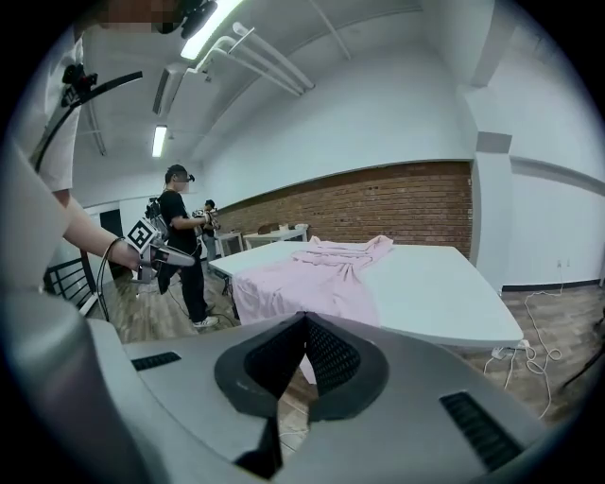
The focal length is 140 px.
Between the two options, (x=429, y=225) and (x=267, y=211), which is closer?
(x=429, y=225)

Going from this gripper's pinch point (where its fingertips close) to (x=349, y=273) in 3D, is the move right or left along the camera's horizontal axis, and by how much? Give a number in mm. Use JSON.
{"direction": "right", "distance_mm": 132}

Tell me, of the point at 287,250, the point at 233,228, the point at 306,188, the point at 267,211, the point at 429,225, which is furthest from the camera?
the point at 233,228

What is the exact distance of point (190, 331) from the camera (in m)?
1.114

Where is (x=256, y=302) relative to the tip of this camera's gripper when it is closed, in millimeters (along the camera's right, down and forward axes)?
(-155, 141, 332)

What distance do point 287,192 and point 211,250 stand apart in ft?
6.583

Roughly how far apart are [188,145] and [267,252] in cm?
393.3

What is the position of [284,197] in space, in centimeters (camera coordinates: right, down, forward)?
(-35.4, -77.0, 224.0)

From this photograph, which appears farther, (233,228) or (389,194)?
(233,228)

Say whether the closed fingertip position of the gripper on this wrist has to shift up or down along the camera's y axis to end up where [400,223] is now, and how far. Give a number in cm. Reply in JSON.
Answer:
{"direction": "up", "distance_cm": 28.7}

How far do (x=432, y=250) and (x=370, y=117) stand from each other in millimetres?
1566

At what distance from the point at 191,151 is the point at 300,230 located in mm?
3756

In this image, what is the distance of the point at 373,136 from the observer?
1.226m

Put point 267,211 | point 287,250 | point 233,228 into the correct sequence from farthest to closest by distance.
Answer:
point 233,228 > point 267,211 > point 287,250

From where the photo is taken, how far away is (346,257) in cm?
56.3

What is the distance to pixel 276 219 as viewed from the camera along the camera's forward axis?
2439 millimetres

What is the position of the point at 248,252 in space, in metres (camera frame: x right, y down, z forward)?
(-0.381, 0.056, 0.904)

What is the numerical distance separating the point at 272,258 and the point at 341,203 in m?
1.353

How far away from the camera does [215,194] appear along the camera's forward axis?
10.889ft

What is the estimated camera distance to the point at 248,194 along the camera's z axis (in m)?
2.539

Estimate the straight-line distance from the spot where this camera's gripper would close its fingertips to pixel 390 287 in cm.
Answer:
31.7

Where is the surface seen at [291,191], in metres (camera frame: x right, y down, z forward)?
(-0.220, -0.824, 2.132)

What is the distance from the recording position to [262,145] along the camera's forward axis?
6.752 ft

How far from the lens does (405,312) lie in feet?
0.763

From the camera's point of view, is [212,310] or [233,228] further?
[233,228]

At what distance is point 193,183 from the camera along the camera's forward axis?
10.972ft

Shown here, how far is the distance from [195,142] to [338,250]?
4.115 metres
